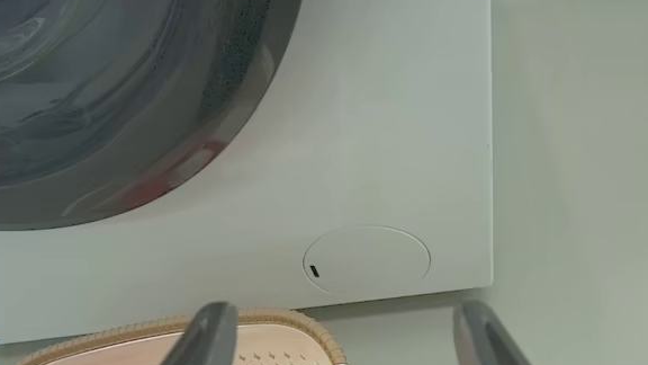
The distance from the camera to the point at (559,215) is 57.7 cm.
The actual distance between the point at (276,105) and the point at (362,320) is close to 26.4 cm.
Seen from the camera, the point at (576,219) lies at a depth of 56.9 cm.
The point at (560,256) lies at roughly 53.8 cm from the camera.
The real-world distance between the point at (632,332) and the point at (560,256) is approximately 10.6 cm.
